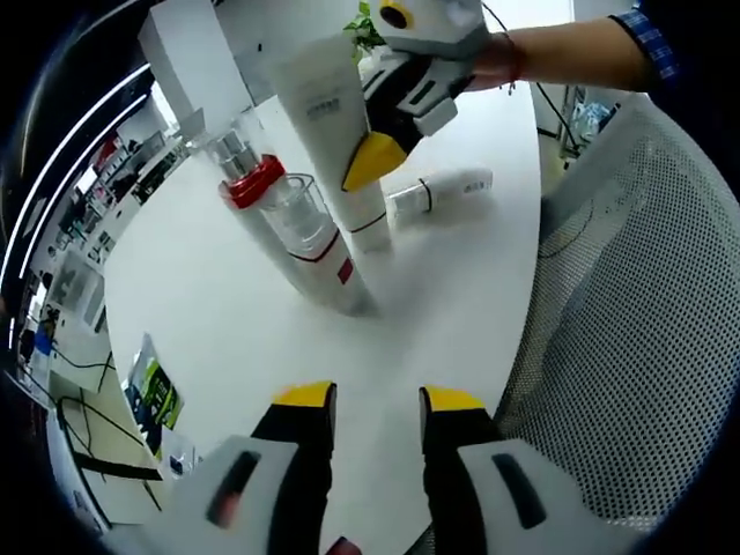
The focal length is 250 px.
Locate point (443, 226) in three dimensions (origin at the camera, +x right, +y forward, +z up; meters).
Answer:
(0.070, 0.238, 0.053)

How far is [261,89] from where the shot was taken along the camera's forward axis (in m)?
2.442

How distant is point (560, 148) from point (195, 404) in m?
2.846

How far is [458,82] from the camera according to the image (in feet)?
0.382

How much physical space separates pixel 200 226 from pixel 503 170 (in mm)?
492

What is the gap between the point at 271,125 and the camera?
577mm

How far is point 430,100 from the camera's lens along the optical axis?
124 mm

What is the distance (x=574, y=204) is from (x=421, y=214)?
0.565ft

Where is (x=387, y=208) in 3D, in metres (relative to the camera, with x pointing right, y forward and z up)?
(0.015, 0.265, 0.077)

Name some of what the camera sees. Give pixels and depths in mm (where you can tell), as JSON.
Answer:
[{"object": "green plant", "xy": [365, 26]}, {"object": "small white bottle", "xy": [442, 191], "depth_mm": 235}, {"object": "red collar", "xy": [253, 183], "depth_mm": 115}]

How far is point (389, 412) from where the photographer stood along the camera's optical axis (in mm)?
159

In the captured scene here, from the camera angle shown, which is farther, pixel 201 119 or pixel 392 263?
pixel 201 119

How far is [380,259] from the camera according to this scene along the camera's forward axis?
23.0cm

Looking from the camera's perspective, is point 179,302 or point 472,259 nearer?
point 472,259

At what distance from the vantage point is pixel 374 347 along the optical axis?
18.8cm

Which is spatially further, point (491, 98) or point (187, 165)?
point (187, 165)

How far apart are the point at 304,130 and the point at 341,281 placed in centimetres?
10.4

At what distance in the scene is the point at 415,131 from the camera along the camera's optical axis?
0.457 feet
